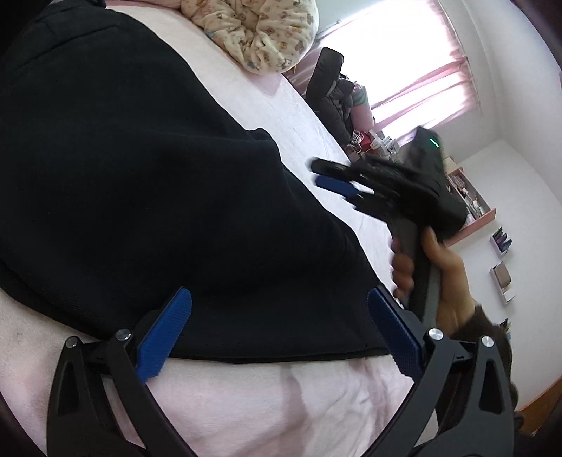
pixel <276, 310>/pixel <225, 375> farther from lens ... pixel <276, 310>
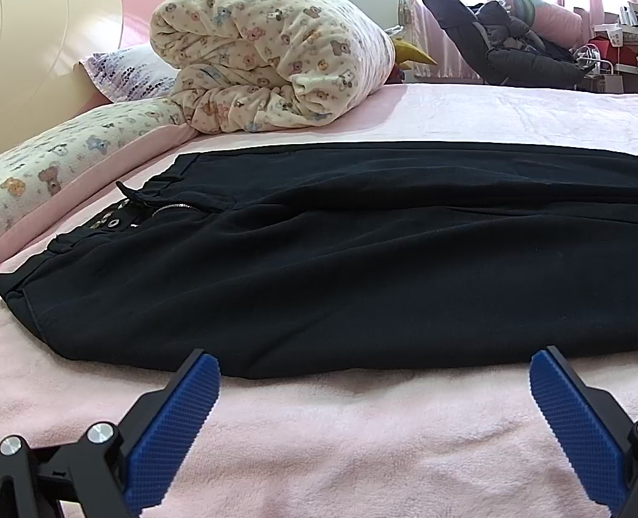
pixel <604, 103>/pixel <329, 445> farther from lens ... pixel <604, 103>
